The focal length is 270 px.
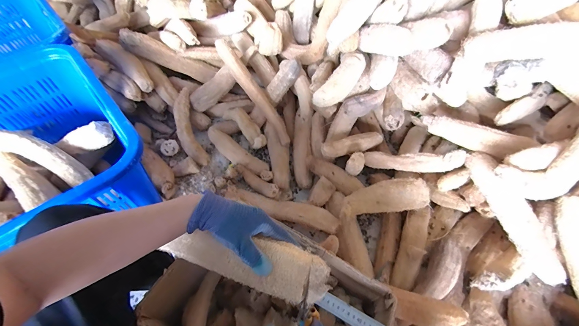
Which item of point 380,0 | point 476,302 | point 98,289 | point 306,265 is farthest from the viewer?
point 380,0

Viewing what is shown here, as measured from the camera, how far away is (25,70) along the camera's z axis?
0.777 m

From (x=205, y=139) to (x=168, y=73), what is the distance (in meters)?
0.330

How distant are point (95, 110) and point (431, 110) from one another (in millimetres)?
1203

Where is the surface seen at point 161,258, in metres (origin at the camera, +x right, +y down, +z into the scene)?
(-0.286, 0.212, 0.592)

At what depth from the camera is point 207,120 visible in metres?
1.152

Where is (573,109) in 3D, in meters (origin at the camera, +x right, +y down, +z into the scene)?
(0.812, -0.154, 0.760)

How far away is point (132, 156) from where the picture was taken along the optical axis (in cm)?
56.1

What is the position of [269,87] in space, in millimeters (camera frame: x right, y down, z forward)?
(-77, -292, 1022)

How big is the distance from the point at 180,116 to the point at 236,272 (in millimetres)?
842

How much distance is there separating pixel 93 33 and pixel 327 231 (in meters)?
1.217

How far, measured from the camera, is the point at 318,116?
42.10 inches

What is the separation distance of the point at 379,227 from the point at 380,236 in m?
0.060

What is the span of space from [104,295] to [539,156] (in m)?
1.018

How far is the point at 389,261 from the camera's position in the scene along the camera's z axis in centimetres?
79.3

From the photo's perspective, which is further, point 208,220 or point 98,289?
point 98,289

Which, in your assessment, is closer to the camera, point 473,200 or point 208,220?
point 208,220

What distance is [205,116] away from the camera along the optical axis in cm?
113.8

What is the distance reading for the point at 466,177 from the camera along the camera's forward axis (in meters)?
0.797

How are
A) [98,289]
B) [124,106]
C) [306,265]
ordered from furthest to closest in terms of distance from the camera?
1. [124,106]
2. [98,289]
3. [306,265]

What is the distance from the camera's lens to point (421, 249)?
75.1 centimetres

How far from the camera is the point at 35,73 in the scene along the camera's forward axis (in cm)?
79.3

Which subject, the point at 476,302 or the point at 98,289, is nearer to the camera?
the point at 98,289
